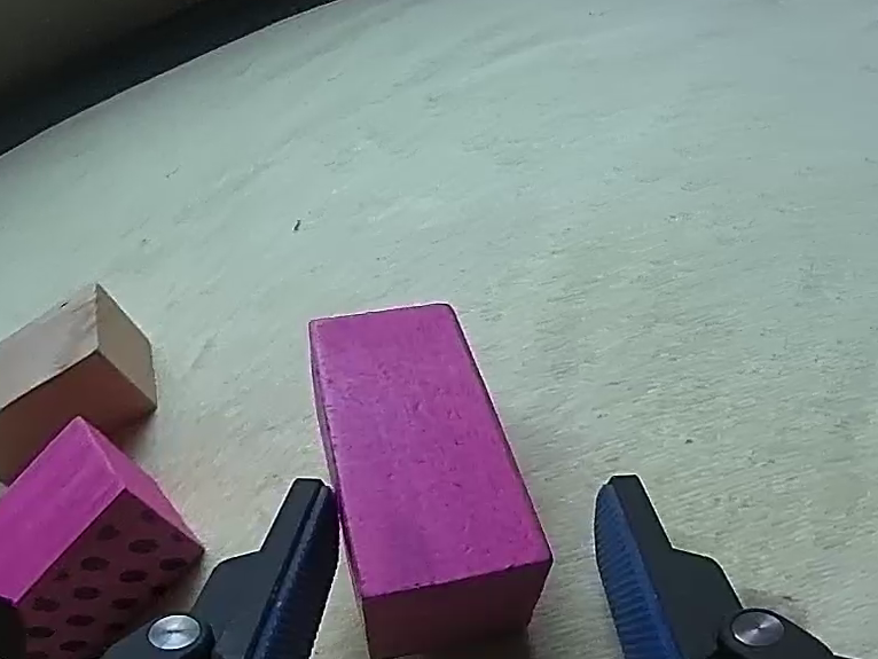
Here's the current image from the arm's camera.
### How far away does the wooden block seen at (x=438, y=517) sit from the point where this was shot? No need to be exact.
11 cm.

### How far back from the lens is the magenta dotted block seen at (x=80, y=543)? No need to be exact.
13 cm.

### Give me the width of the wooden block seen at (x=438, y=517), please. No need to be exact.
3 cm.

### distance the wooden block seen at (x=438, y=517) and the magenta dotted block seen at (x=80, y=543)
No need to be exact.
8 cm.

